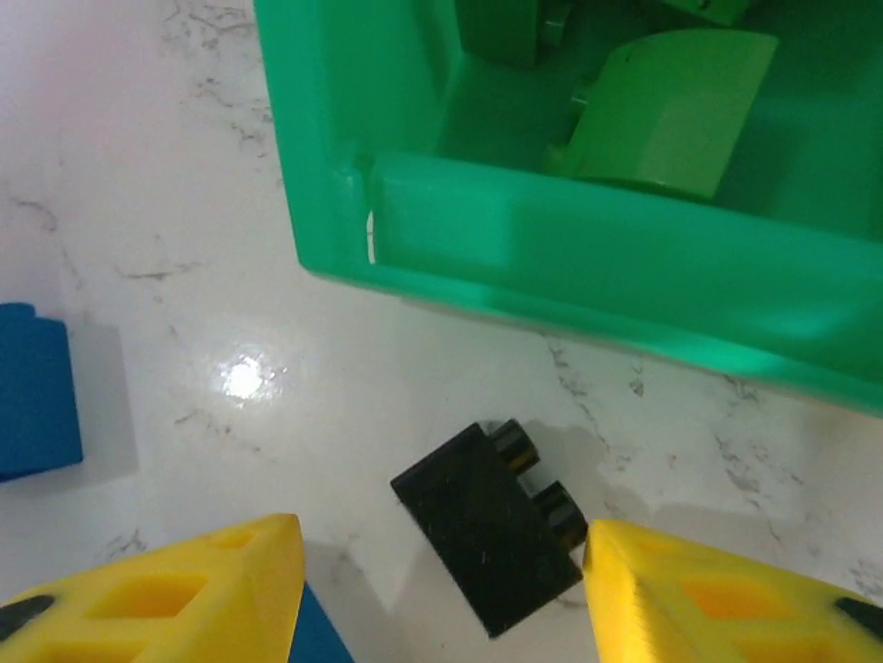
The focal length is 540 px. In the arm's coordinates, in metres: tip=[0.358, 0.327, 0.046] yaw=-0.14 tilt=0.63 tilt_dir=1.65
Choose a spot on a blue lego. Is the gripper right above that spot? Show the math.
Blue lego: at (37, 406)
Where the gripper would land: (444, 545)
Error right in the picture ≈ -0.101 m
Error up in the picture ≈ 0.025 m
Picture right, in the arm's axes = (cos(yaw), sin(yaw)) = (cos(-0.14), sin(-0.14)) = (0.990, -0.140)
Picture up, in the arm's axes = (-sin(yaw), cos(yaw)) = (0.140, 0.990)
Move = error right · picture right + error up · picture up = -0.101 · (0.990, -0.140) + 0.025 · (0.140, 0.990) = (-0.096, 0.039) m
Target = tip + move = (0.358, 0.327) + (-0.096, 0.039) = (0.262, 0.366) m
Length of the move = √((-0.096)² + 0.039²) = 0.104 m
Lined up (within 0.02 m)? 0.104 ≥ 0.02, so no
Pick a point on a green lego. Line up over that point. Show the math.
Green lego: at (667, 107)
Where the gripper would land: (444, 545)
Error right in the picture ≈ 0.042 m
Error up in the picture ≈ 0.077 m
Picture right, in the arm's axes = (cos(yaw), sin(yaw)) = (cos(-0.14), sin(-0.14)) = (0.990, -0.140)
Picture up, in the arm's axes = (-sin(yaw), cos(yaw)) = (0.140, 0.990)
Move = error right · picture right + error up · picture up = 0.042 · (0.990, -0.140) + 0.077 · (0.140, 0.990) = (0.052, 0.070) m
Target = tip + move = (0.358, 0.327) + (0.052, 0.070) = (0.410, 0.397) m
Length of the move = √(0.052² + 0.070²) = 0.087 m
Lined up before moving (within 0.02 m)? 0.087 ≥ 0.02, so no
